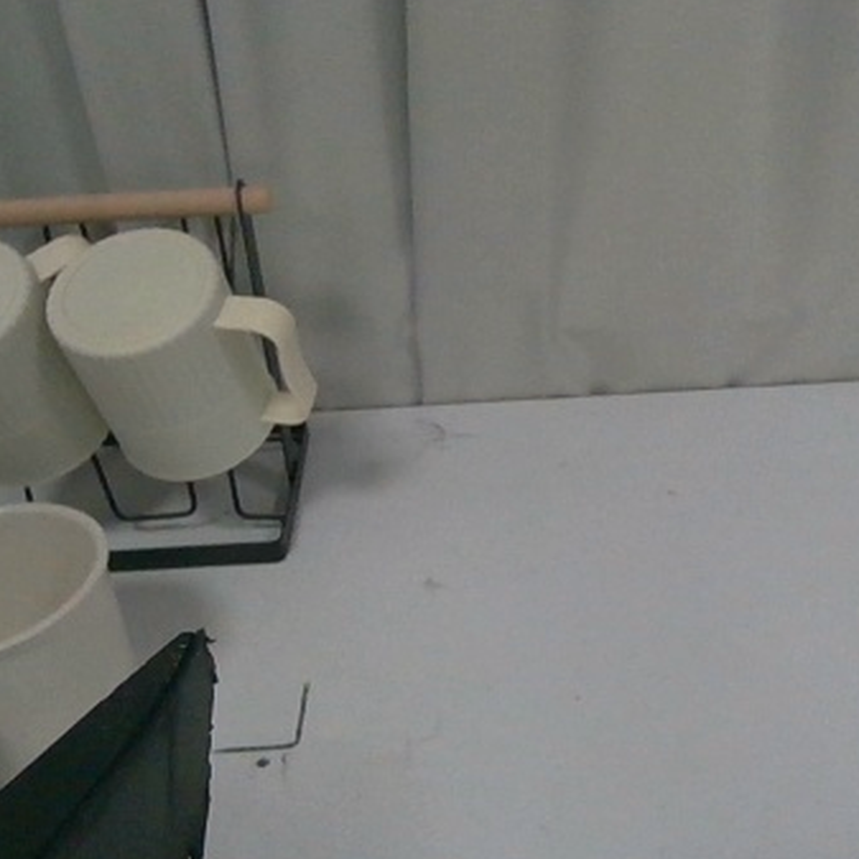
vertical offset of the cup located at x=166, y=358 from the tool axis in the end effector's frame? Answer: 122 mm down
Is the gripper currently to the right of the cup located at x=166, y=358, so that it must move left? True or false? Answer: true
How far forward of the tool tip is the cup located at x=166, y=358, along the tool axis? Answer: 299 mm
